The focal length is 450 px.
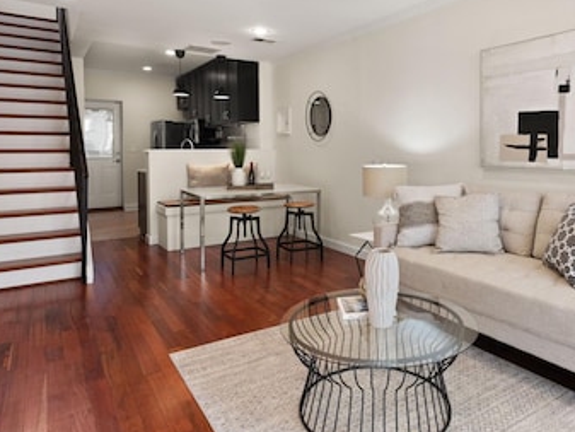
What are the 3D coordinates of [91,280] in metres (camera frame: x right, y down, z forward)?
(-1.70, 0.54, 4.48)

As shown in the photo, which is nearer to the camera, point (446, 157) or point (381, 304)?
point (381, 304)

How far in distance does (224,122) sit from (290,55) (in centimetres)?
148

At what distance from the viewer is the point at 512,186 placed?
123 inches

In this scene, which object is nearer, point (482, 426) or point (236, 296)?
point (482, 426)

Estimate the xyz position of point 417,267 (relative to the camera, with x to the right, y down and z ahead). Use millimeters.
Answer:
(846, 319, 2855)

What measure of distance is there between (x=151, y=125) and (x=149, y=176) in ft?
10.8

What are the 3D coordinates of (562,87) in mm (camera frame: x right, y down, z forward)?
(1819, -841, 2662)

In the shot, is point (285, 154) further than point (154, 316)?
Yes

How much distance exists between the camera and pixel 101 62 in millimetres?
7916

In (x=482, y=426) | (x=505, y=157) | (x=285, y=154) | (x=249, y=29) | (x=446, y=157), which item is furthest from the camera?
(x=285, y=154)

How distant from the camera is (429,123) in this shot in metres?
3.84

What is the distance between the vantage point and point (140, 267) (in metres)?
4.95

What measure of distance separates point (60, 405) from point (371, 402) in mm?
1475

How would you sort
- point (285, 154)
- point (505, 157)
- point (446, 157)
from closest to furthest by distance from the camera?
point (505, 157)
point (446, 157)
point (285, 154)

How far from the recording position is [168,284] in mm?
4314

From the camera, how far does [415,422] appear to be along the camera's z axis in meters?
2.05

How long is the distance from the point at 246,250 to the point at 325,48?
2.58m

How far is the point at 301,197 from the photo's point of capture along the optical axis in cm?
590

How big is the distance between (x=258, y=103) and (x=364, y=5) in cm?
291

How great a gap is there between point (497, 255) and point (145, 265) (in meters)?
3.53

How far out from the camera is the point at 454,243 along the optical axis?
292cm

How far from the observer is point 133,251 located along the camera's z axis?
18.6ft
